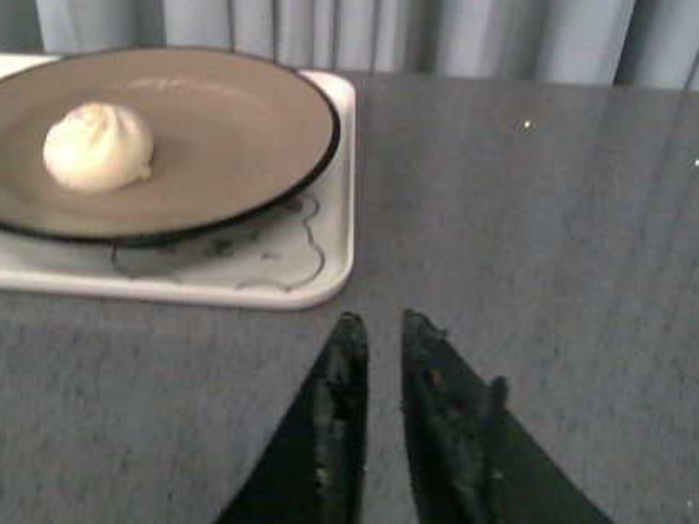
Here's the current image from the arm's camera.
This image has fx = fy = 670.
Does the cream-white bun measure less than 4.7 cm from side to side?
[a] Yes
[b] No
b
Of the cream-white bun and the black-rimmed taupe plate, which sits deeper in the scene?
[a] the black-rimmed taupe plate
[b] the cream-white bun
a
